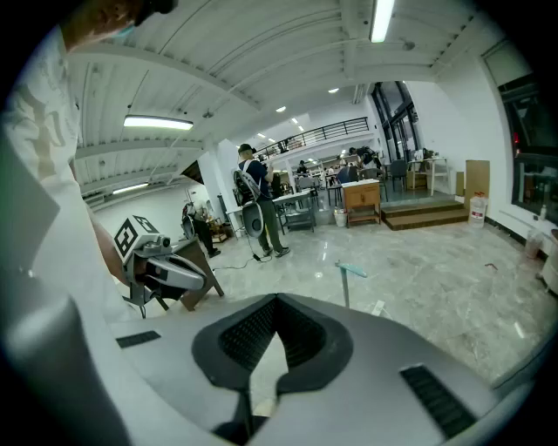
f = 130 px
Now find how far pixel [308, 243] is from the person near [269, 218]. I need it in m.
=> 0.80 metres
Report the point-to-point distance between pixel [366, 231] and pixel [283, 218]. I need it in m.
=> 1.83 metres
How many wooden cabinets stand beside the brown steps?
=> There is one wooden cabinet beside the brown steps.
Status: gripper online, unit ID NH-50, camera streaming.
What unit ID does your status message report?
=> The reported unit ID is NH-50.
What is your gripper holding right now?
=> My gripper doesn't appear to be holding anything.
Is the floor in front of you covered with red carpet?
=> No, the floor is a shiny, pale grey hard surface.
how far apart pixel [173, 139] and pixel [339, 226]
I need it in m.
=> 4.01 metres
